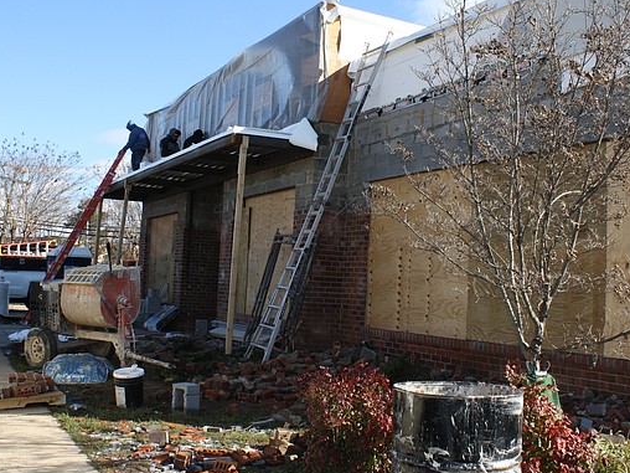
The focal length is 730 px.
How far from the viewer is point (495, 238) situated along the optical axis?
8732 mm

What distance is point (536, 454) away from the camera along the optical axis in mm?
4569

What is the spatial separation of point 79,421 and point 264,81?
7997mm

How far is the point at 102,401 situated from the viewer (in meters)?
8.92

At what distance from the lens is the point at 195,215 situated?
18043mm

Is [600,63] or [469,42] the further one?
[469,42]

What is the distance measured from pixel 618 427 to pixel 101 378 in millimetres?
6673

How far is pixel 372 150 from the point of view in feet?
38.3

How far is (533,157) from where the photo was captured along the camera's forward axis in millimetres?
6495

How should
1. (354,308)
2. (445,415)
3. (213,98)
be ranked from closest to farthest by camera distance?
1. (445,415)
2. (354,308)
3. (213,98)

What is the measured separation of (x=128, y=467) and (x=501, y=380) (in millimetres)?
4741

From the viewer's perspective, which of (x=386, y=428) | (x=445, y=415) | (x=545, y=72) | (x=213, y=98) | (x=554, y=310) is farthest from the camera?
(x=213, y=98)

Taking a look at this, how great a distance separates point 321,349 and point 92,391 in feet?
12.8

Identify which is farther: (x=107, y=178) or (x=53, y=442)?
(x=107, y=178)

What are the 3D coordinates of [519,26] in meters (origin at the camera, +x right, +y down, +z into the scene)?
(2.03, -2.09, 7.27)

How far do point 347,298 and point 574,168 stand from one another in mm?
6537

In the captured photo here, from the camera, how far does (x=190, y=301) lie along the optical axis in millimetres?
17849

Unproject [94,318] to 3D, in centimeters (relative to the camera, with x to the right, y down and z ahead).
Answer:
(-309, 115, 1022)

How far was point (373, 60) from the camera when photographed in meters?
12.0

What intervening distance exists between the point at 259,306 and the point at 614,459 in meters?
7.91

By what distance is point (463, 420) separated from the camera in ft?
12.2

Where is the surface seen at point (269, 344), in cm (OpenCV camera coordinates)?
(-69, 164, 1115)

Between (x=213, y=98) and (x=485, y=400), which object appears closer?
(x=485, y=400)
